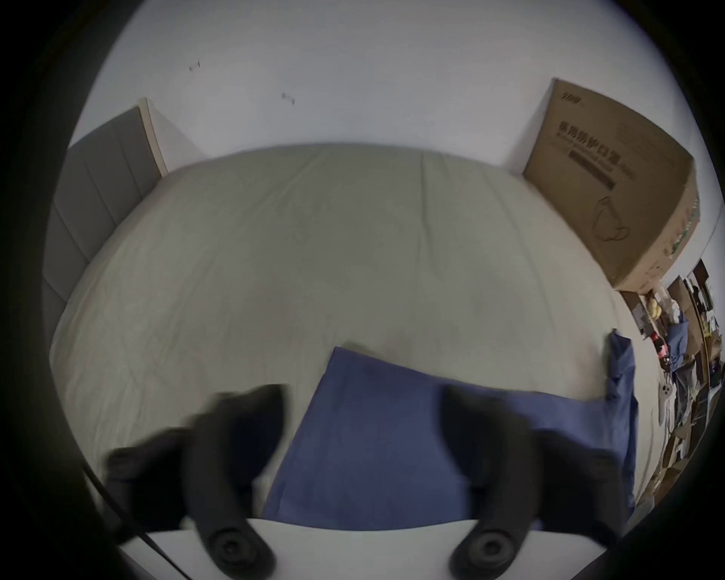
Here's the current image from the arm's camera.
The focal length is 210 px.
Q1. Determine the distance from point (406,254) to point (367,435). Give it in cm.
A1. They're about 22.1 cm apart.

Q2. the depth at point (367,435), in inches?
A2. Close to 6.2 in.

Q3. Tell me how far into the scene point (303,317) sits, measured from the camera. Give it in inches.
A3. Depth: 8.6 in.

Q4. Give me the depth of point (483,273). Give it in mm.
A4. Estimated at 274 mm.

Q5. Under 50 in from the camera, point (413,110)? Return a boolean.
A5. True

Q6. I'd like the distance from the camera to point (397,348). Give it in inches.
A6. Estimated at 8.1 in.

